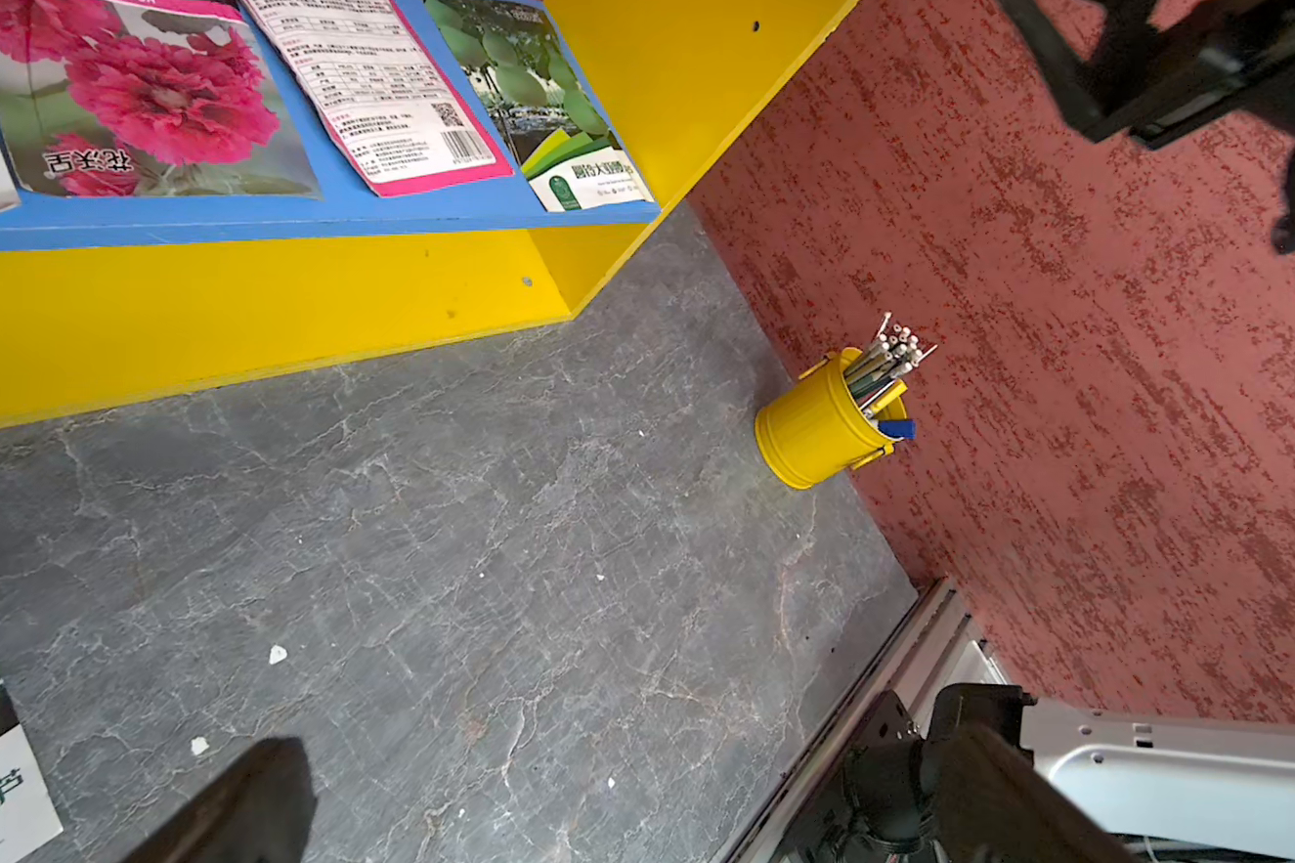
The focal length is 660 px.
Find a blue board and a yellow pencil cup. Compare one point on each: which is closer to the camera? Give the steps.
Blue board: at (53, 222), depth ≈ 23.9 cm
Yellow pencil cup: at (815, 434), depth ≈ 63.4 cm
Compare the depths: 23.9 < 63.4
Closer: blue board
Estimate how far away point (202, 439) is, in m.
0.373
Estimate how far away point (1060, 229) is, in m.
0.634
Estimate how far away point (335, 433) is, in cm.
42.1
